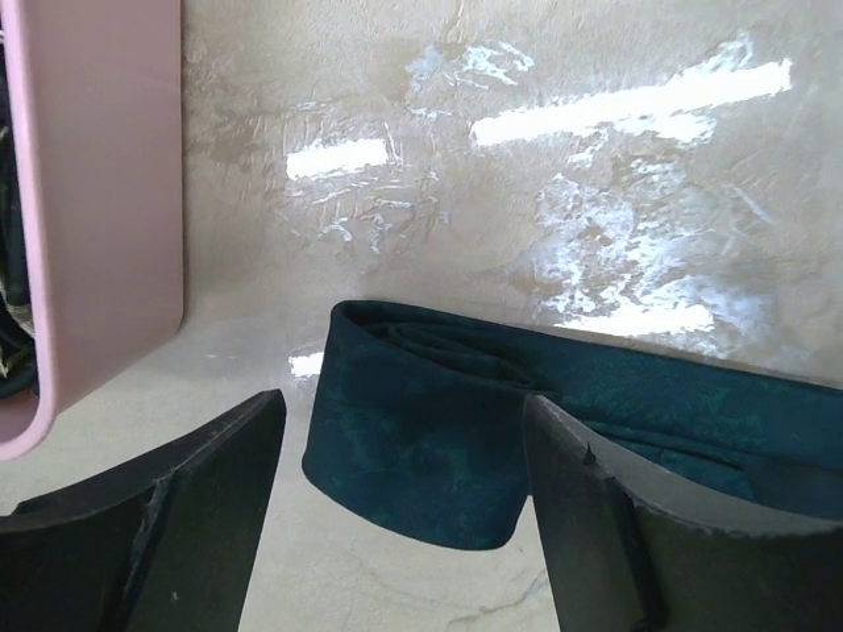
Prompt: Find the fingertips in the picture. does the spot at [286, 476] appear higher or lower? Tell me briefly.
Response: In the picture, the spot at [286, 476] appears lower than the fingertips.

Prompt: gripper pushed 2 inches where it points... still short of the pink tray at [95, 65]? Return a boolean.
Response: True

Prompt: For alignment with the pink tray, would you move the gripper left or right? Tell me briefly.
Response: From what I can see, left.

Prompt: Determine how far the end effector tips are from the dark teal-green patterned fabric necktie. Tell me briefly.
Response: Looks like 1.2 inches.

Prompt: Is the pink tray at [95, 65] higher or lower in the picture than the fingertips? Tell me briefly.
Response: The pink tray at [95, 65] is higher in the picture.

